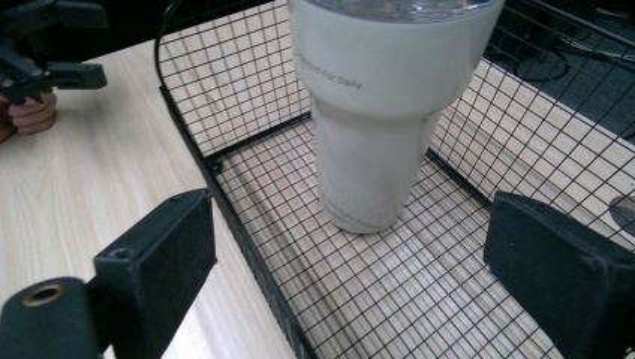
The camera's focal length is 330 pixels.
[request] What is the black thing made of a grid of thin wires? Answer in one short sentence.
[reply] It is a black wire mesh basket.
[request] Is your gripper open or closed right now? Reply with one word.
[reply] Open
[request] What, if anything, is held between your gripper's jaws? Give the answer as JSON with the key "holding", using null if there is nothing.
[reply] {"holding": null}
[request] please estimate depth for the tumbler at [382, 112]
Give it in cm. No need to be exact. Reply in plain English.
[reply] I'd say 15 centimetres.
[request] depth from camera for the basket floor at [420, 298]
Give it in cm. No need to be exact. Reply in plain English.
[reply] It's 25 centimetres away.
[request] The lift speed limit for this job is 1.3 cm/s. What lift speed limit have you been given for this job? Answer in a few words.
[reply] 1.3 cm/s
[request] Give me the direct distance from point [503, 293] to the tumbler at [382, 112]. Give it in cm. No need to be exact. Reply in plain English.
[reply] Straight line: 19 centimetres.
